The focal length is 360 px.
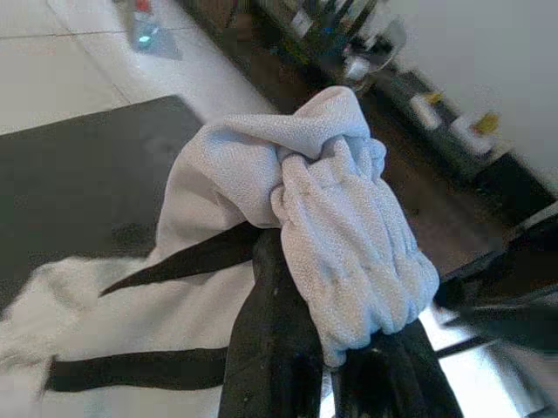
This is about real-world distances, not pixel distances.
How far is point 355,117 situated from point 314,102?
1.9cm

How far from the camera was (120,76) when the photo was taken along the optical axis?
1.160 meters

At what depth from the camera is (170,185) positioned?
0.400 ft

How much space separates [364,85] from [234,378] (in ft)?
3.812

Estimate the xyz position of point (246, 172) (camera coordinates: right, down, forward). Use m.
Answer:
(-0.009, -0.009, 0.087)

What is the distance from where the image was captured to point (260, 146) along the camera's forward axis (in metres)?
0.089

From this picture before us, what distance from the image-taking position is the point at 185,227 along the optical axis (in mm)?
123

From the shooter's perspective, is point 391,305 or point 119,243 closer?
point 391,305

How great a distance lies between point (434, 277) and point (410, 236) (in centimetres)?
1.1

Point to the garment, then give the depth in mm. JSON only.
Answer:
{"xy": [339, 226], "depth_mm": 73}

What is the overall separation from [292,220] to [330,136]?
0.081 feet

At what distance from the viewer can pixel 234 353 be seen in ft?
0.210

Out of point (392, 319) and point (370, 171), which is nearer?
point (392, 319)

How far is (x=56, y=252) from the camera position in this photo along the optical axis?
457 mm

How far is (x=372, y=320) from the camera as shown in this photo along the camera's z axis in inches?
2.53

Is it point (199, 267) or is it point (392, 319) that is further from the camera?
point (199, 267)

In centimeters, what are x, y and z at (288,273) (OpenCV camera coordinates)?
(0.1, 1.3, 7.0)

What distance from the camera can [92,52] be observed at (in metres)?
1.157
